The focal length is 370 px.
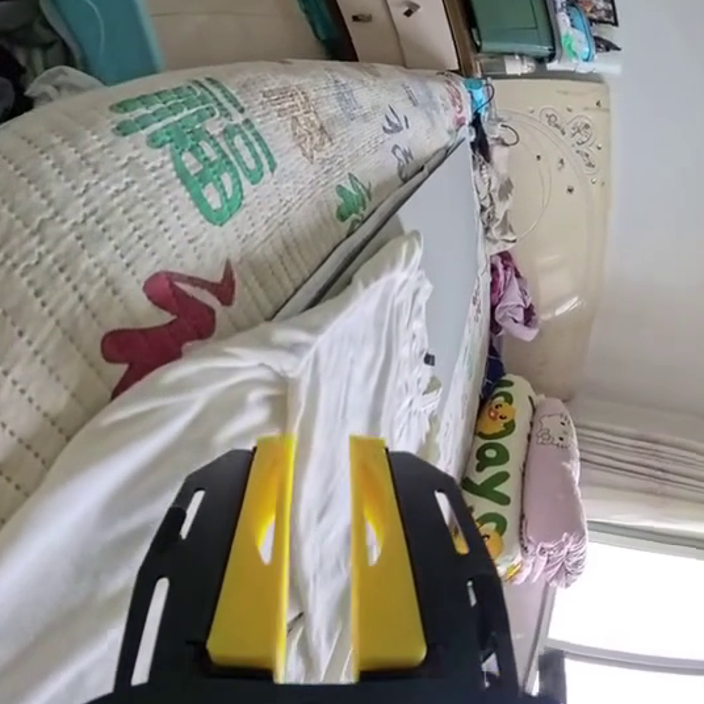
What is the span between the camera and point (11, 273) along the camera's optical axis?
0.316ft

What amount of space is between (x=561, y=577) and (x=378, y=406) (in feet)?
5.07

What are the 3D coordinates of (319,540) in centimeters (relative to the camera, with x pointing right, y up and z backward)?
(-2.5, -15.2, -27.2)

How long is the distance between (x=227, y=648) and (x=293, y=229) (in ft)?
0.88

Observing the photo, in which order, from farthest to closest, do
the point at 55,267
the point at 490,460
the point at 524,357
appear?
the point at 524,357 → the point at 490,460 → the point at 55,267

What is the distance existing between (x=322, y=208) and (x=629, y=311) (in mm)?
2323

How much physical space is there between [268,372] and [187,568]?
15.4 centimetres

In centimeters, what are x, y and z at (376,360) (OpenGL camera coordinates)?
(2.5, -0.8, -37.6)

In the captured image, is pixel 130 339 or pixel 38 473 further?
pixel 130 339

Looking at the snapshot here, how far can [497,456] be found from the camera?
1.48 m

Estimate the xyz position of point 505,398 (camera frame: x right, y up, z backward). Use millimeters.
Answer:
(752, -204, -1721)

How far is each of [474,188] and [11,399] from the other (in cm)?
141.1

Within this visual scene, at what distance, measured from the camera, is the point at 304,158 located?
0.935 feet

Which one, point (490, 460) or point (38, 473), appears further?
point (490, 460)

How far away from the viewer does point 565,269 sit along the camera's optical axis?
1.89m

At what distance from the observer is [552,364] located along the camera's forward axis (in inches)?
89.67

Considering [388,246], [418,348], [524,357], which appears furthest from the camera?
[524,357]

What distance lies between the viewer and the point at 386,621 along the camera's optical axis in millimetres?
58

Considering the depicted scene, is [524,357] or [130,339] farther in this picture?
[524,357]

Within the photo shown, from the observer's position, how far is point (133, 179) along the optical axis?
14.7 centimetres

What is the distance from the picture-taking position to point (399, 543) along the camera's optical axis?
0.08 m

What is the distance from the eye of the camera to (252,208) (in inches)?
8.97

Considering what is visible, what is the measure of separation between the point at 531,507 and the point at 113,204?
158.1 cm
